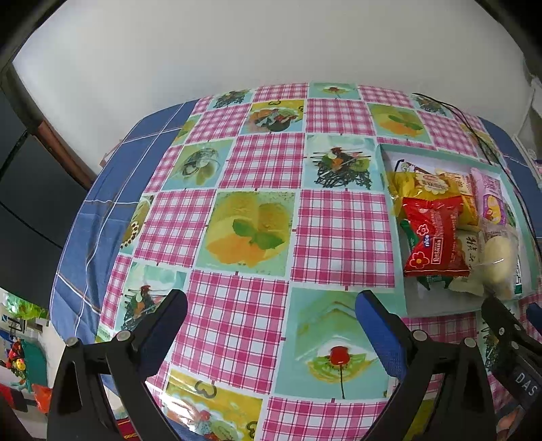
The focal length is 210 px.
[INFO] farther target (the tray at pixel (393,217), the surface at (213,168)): the surface at (213,168)
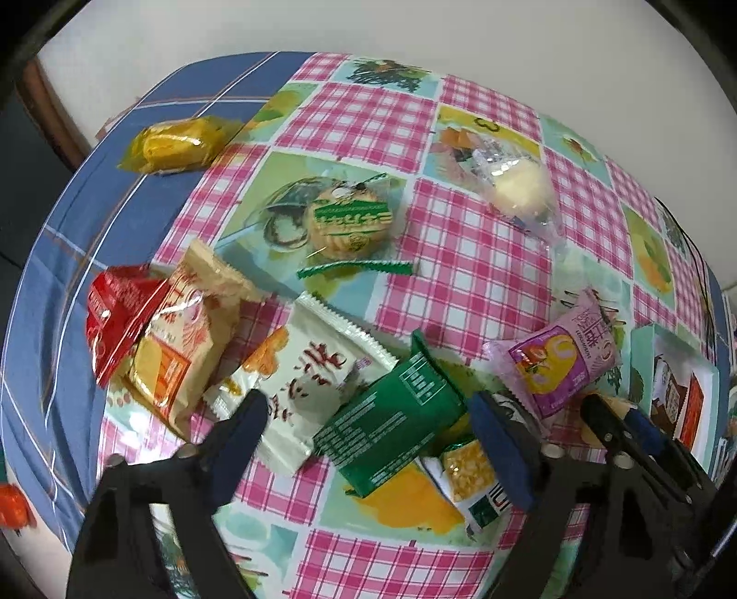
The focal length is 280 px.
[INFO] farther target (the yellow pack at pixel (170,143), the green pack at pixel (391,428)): the yellow pack
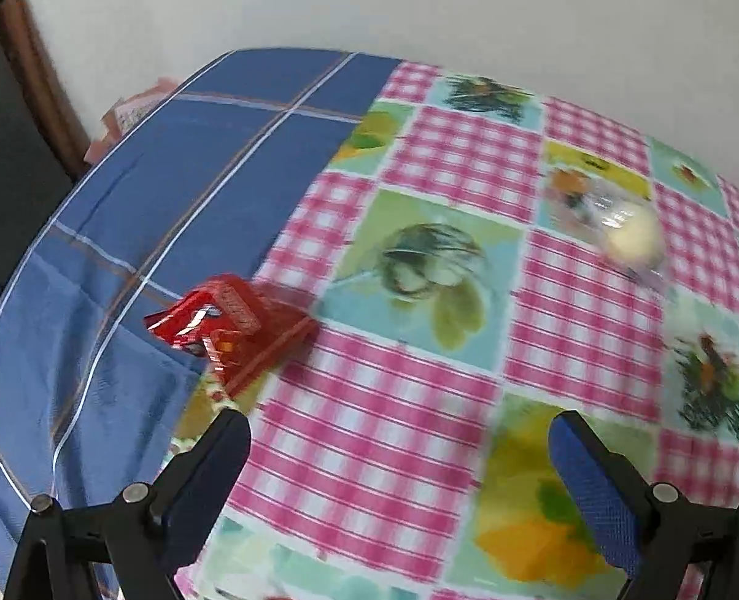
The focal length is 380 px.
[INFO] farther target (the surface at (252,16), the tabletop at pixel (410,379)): the surface at (252,16)
